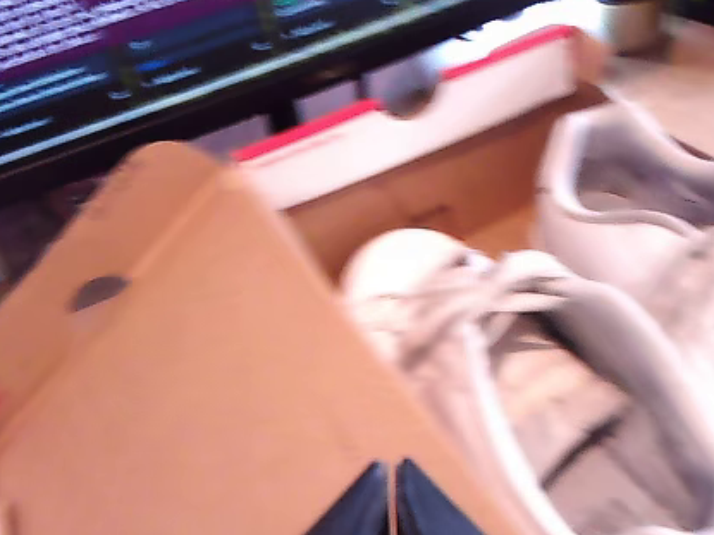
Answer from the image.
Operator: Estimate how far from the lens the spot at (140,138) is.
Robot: 44 cm, roughly.
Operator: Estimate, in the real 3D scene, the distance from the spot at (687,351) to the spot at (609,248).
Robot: My estimate is 6 cm.
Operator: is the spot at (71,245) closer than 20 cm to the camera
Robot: Nope
